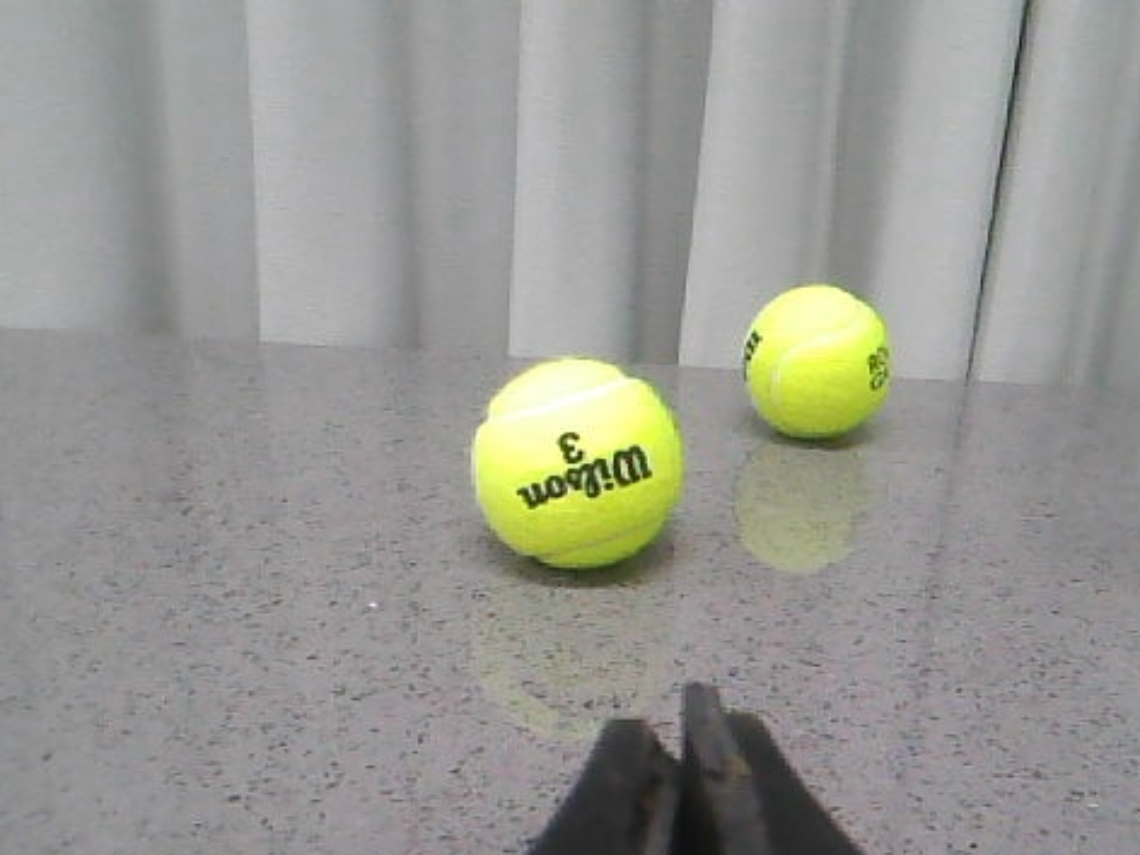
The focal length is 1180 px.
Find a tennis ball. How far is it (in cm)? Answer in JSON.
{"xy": [815, 351], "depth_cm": 50.5}
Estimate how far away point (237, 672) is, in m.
0.32
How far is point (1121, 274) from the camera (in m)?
0.67
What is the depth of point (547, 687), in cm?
32.3
